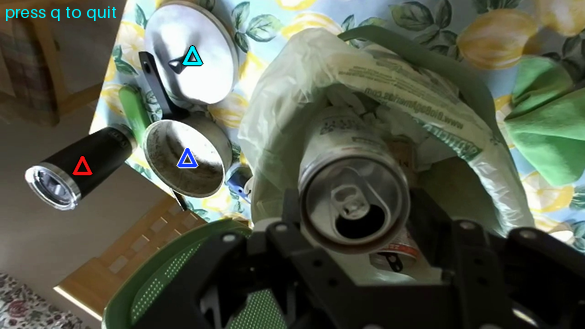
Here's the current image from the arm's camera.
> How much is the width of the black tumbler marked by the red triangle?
Around 87 millimetres across.
